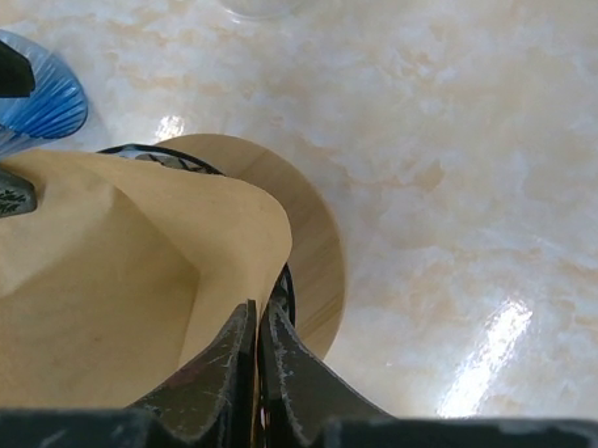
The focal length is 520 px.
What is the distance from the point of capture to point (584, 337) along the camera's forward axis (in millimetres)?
314

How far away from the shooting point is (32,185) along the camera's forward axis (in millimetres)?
145

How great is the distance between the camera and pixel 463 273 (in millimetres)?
328

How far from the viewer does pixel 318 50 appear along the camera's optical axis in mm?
348

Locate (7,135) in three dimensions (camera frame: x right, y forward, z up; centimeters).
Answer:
(-19.5, 33.3, 5.9)

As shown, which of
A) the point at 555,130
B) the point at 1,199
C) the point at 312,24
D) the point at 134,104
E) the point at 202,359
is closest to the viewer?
the point at 202,359

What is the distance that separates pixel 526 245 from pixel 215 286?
23.7 centimetres

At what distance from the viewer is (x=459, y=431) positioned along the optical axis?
1.31 inches

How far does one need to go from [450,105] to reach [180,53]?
189 millimetres

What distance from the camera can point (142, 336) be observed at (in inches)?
6.25

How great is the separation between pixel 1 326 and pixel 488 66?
0.993ft

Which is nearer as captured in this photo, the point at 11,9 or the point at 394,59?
the point at 394,59

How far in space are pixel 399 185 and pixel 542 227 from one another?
90 mm

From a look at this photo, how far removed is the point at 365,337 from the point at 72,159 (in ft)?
0.802

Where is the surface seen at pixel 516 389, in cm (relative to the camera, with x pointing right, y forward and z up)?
(13.5, 32.1, -10.3)

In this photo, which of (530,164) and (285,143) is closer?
(530,164)

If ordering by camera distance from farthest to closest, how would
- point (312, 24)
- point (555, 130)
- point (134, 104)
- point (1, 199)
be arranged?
point (134, 104) > point (312, 24) > point (555, 130) > point (1, 199)

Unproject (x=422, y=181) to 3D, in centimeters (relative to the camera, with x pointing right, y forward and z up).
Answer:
(7.9, 33.4, 2.7)

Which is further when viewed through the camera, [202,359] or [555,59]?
[555,59]

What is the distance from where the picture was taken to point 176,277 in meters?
0.158

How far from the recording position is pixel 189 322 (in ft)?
0.523

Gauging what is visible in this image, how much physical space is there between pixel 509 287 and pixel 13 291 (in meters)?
0.278

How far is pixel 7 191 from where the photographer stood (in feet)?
0.460
